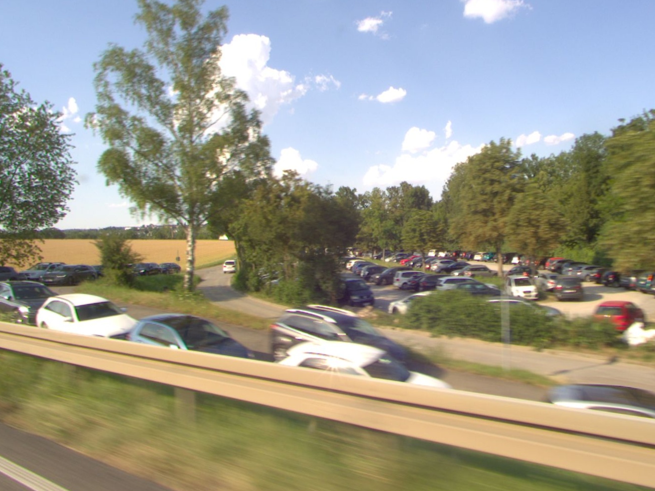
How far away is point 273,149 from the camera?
90.4ft

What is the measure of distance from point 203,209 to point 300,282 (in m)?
8.91

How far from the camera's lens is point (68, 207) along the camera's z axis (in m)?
42.3

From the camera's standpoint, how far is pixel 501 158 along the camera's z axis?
1625 inches

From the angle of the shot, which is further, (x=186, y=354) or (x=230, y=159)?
(x=230, y=159)

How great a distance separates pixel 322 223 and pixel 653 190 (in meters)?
20.0

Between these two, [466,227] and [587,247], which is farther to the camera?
[587,247]

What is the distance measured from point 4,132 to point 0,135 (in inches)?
55.1

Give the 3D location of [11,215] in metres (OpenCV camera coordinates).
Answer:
(-21.70, -1.97, 36.77)

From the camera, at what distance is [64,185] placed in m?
42.3

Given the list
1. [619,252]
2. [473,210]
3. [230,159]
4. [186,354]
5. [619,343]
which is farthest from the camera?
[473,210]

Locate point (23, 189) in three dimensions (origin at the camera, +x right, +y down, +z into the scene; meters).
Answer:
(-22.09, -3.94, 38.89)

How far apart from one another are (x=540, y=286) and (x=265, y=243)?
22.8 meters

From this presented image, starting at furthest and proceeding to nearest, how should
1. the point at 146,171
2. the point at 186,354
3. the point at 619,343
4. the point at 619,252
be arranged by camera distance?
the point at 146,171 > the point at 619,252 > the point at 619,343 > the point at 186,354

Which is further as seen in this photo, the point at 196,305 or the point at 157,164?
the point at 157,164

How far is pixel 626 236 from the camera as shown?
63.7 ft

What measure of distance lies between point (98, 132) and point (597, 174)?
53.2 metres

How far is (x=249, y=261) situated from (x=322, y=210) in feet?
46.6

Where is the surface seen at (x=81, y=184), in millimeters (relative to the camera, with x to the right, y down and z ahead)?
(-20916, -5068, 44944)

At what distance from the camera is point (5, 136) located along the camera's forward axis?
1480 inches

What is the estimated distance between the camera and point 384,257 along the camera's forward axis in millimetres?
76051

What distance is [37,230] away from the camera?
135 ft

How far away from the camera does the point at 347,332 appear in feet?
49.7
